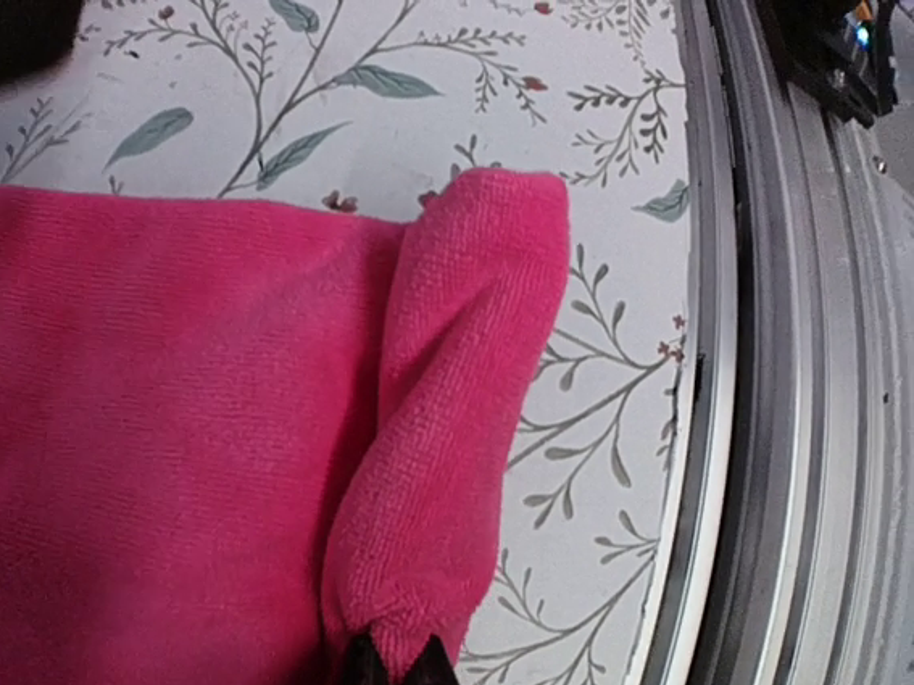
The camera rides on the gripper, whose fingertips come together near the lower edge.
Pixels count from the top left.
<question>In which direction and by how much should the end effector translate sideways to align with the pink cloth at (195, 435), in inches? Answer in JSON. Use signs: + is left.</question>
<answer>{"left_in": 1.4}</answer>
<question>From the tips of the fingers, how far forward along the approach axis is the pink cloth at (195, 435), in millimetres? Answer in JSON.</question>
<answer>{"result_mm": 20}</answer>
